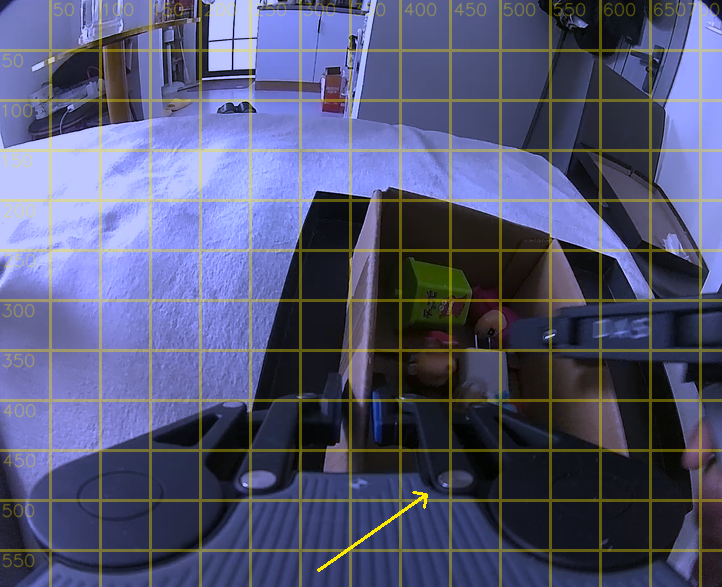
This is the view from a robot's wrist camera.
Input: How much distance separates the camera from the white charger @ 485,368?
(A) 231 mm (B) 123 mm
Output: (A)
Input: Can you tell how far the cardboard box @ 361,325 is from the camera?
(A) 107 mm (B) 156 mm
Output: (B)
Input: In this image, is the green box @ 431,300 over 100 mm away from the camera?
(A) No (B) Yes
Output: (B)
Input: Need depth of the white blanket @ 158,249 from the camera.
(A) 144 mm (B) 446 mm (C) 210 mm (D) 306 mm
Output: (D)
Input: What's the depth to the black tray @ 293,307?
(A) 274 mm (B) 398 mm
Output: (A)
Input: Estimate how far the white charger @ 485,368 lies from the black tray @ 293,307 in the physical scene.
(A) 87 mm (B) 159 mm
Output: (B)
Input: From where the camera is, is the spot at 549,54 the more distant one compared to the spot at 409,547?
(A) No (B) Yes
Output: (B)
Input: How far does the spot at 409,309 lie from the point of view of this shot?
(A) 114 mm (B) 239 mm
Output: (B)
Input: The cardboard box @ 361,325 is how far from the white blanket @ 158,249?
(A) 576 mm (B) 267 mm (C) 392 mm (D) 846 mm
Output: (B)
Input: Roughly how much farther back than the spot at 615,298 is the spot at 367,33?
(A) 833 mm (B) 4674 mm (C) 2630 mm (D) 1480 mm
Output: (A)
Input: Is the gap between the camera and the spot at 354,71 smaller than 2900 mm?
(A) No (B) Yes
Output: (B)
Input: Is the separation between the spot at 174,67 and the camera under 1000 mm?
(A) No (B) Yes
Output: (A)
